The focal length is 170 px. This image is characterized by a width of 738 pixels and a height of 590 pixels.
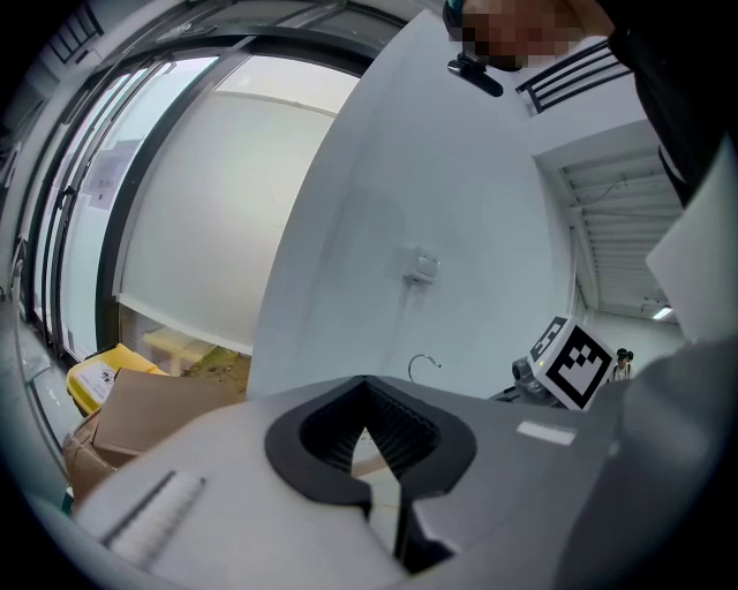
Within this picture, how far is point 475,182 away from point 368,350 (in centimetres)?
72.4

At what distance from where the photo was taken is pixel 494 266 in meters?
0.597

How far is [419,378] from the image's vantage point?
514 millimetres

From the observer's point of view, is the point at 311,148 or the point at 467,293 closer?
the point at 467,293

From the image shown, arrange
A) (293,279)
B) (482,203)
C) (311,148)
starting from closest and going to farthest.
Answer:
(293,279)
(482,203)
(311,148)

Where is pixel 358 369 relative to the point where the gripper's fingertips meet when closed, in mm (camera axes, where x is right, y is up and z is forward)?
(-32, -151, 335)

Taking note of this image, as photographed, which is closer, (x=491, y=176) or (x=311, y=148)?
(x=491, y=176)

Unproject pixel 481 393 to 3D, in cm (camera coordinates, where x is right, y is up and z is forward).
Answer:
(51.7, -45.2, 63.9)

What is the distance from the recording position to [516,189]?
651 mm

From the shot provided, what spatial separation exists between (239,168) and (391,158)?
26.69 inches

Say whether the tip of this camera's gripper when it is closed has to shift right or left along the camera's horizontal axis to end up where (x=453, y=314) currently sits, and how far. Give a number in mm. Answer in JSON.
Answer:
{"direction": "right", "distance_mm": 279}

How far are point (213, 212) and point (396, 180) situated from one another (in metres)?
0.747

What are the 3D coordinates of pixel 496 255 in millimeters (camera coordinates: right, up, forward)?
(521, 155, 599)

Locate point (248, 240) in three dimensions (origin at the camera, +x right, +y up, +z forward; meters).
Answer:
(-0.489, 0.222, 0.622)

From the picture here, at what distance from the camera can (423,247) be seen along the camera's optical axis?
0.482m

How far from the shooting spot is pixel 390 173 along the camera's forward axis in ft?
1.411

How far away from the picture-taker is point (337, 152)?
36.5 cm

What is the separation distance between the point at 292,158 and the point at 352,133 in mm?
444

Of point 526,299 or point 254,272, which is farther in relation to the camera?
point 526,299

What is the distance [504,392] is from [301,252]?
0.435m

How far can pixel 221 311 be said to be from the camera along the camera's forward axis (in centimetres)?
60.9

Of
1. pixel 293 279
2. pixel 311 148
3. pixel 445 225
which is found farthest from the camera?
pixel 311 148

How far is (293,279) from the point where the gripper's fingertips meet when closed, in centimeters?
31.5

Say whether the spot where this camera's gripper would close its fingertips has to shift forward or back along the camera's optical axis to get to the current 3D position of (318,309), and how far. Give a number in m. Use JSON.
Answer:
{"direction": "forward", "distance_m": 0.290}

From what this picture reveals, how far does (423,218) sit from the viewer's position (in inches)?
18.73

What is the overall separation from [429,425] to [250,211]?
85.4 cm

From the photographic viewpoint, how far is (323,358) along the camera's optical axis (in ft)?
1.354
